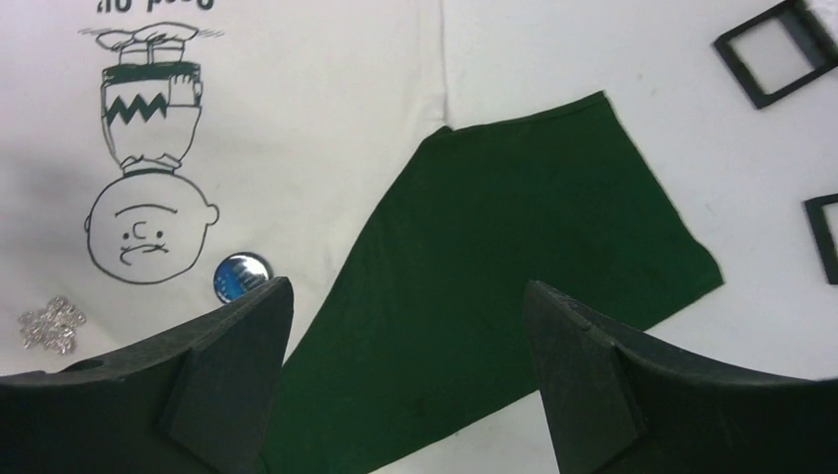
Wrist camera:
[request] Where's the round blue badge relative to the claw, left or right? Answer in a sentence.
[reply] The round blue badge is positioned to the gripper's left.
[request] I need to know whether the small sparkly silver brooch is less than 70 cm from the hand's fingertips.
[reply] Yep
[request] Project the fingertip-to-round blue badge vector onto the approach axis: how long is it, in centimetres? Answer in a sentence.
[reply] In the pointing direction, the distance still to close between the jaws and the round blue badge is 10.5 cm.
